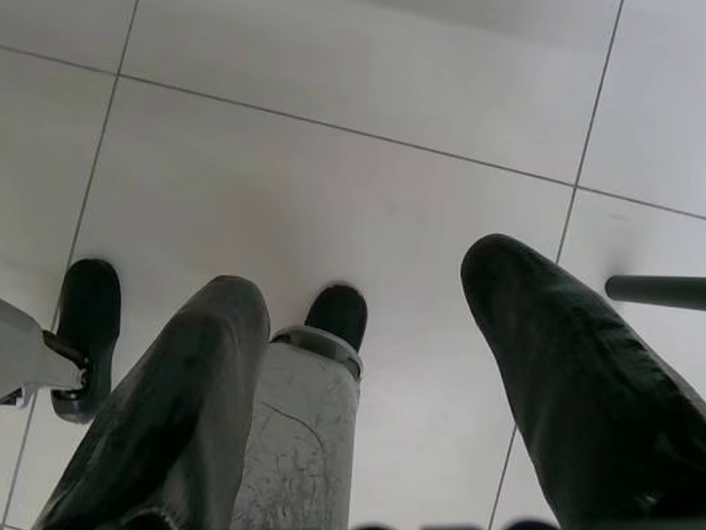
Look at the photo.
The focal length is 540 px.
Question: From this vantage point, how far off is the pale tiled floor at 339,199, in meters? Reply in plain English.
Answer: The camera sees the pale tiled floor at 339,199 at a depth of 0.617 m.

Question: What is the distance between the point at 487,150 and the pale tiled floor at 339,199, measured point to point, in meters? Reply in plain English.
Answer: The Euclidean distance from the point at 487,150 to the pale tiled floor at 339,199 measures 0.179 m.

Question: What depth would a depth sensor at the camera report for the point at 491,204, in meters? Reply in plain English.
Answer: The depth at the point at 491,204 is 0.625 m.

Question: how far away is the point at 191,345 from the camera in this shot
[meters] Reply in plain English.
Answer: The point at 191,345 has a depth from the camera of 0.071 m.

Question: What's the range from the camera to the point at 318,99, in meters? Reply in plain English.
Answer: The depth of the point at 318,99 is 0.619 m.

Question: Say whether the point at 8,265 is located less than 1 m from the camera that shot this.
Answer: Yes.

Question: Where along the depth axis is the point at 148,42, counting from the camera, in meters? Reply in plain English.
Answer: The camera sees the point at 148,42 at a depth of 0.618 m.

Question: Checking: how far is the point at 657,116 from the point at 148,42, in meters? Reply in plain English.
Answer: As the crow flies, the point at 657,116 to the point at 148,42 is 0.595 m.

